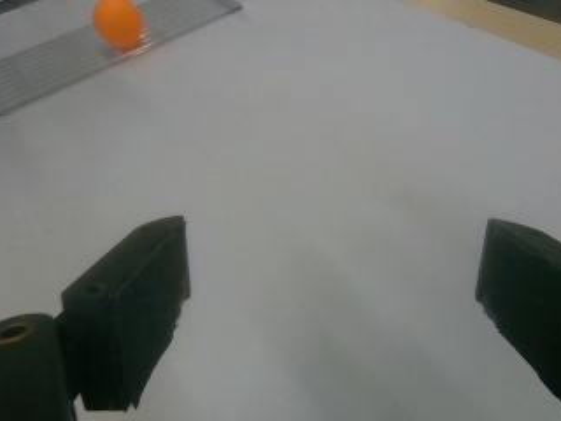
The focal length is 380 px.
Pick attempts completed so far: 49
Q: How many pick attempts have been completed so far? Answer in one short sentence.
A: 49 pick attempts have been completed so far.
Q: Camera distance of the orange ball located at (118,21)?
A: It's about 13.1 inches away.
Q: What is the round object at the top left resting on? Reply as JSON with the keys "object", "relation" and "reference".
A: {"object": "orange ball", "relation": "on", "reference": "ridged grey or clear panel"}
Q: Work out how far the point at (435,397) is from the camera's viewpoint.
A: Approximately 6.1 inches.
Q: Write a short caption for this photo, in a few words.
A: Gripper above a mostly bare white surface
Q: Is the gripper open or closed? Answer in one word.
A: Open
